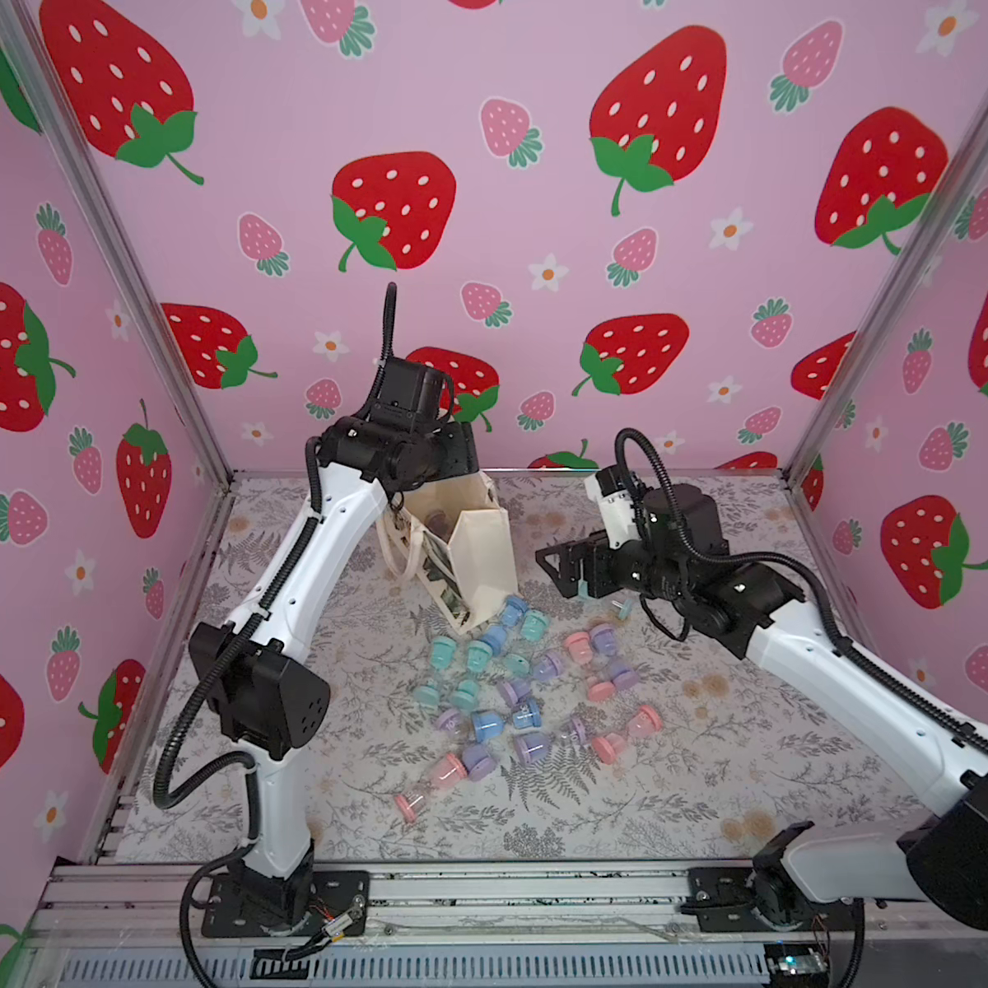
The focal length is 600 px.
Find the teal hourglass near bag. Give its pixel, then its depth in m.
(477, 659), 0.938 m
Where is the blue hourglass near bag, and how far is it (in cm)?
(515, 608), 101.0 cm
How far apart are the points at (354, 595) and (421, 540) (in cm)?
27.4
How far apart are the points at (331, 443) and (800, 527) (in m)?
0.966
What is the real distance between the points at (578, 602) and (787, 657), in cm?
53.9
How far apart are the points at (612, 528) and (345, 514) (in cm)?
31.3
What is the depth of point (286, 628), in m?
0.496
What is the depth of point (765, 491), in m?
1.214
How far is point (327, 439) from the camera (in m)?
0.580
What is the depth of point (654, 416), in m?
1.177
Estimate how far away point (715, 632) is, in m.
0.559
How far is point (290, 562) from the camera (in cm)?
51.3
